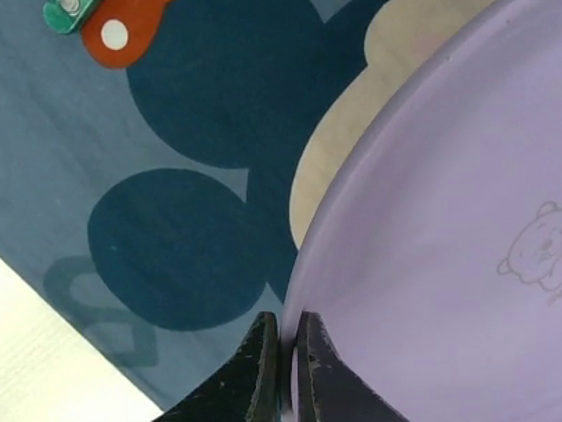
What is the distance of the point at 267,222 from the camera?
8.20 inches

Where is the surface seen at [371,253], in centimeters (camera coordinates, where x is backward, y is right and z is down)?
(-15.1, 2.6, 1.2)

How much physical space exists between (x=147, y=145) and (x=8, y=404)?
0.157 meters

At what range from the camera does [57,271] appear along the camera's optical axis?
0.228 m

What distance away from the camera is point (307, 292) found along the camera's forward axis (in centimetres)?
13.8

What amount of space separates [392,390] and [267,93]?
0.112m

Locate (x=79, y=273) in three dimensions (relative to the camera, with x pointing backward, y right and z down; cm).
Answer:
(-22.7, -8.3, 2.6)

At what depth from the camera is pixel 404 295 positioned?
0.169 meters

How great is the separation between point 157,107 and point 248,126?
33 millimetres

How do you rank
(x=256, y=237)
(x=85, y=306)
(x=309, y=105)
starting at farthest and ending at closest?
(x=85, y=306) > (x=256, y=237) > (x=309, y=105)

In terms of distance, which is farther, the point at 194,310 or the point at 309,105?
the point at 194,310

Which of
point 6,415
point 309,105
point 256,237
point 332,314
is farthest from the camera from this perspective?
point 6,415

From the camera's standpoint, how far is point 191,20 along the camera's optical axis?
184 millimetres

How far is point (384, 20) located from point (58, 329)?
185 millimetres

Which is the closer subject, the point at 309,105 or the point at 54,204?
the point at 309,105

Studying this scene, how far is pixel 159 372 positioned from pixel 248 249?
0.076m

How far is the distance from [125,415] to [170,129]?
0.472 feet

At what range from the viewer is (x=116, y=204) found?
213 millimetres

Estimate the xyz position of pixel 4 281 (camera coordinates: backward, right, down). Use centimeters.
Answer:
(-23.4, -11.8, 3.0)

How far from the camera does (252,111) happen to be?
0.193 metres

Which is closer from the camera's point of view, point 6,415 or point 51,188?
point 51,188

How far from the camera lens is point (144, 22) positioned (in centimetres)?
18.6

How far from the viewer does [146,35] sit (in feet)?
0.617
